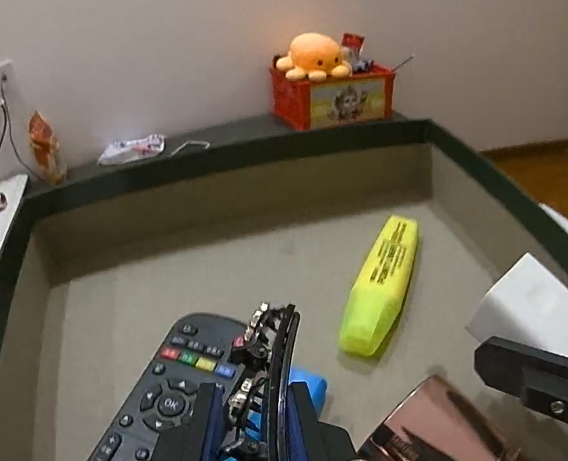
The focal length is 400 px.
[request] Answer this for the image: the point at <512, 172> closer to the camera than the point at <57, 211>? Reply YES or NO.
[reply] NO
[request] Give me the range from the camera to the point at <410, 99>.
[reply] 56.9 in
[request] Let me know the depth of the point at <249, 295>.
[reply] 8.2 in
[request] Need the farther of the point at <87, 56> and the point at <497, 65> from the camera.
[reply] The point at <497, 65>
